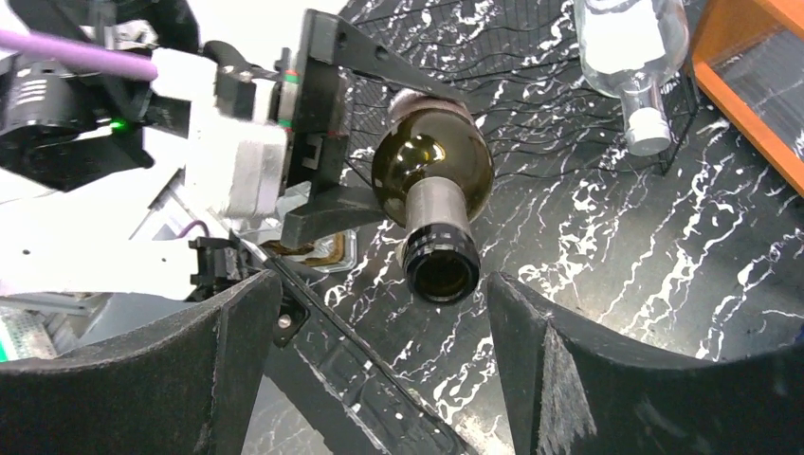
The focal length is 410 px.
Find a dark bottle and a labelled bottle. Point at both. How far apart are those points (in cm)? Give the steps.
Dark bottle: pixel (430, 163), depth ≈ 21.4 cm
Labelled bottle: pixel (631, 30), depth ≈ 39.2 cm
Gap across the image ≈ 26.0 cm
Depth gap = 39.2 − 21.4 = 17.8 cm
Straight-line distance = √(gap across the image² + depth gap²) = √(26.0² + 17.8²) = 31.5 cm
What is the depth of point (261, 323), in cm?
13.1
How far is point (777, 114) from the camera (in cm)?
47.7
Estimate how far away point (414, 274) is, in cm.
15.6
